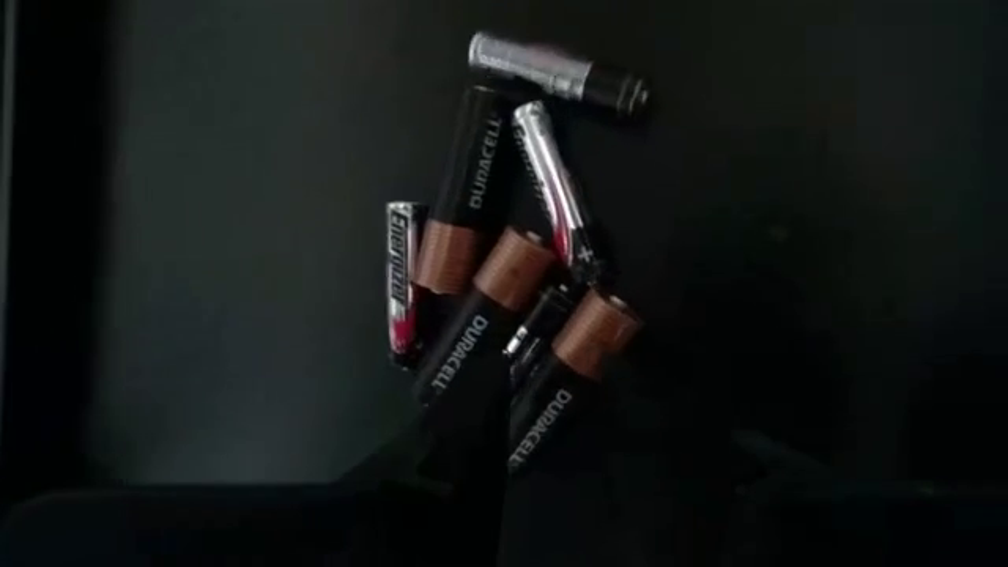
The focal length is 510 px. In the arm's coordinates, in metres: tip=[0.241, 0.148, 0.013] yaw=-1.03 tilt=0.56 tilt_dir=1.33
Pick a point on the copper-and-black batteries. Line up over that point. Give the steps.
Copper-and-black batteries: pixel (542, 433)
Where the gripper would land: (566, 372)
Offset right in the picture ≈ -0.007 m
Offset up in the picture ≈ -0.015 m
Picture right, in the arm's axes = (cos(yaw), sin(yaw)) = (cos(-1.03), sin(-1.03)) = (0.515, -0.857)
Picture up, in the arm's axes = (-sin(yaw), cos(yaw)) = (0.857, 0.515)
Move = offset right · picture right + offset up · picture up = -0.007 · (0.515, -0.857) + (-0.015) · (0.857, 0.515) = (-0.016, -0.002) m
Target = tip + move = (0.241, 0.148) + (-0.016, -0.002) = (0.225, 0.146) m
Length of the move = √((-0.016)² + (-0.002)²) = 0.016 m
Lined up to begin with (within 0.02 m)? 0.016 < 0.02, so yes
